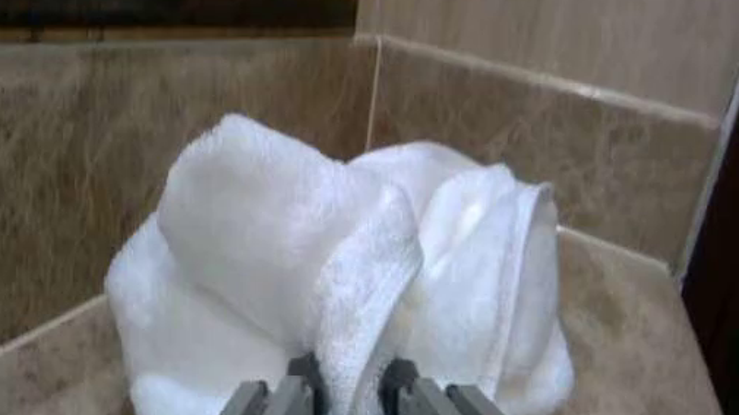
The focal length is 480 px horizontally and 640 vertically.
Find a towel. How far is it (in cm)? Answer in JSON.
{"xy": [280, 252], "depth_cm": 19.0}
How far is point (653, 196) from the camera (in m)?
0.48
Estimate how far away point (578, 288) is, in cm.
40.7
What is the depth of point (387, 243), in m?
0.19
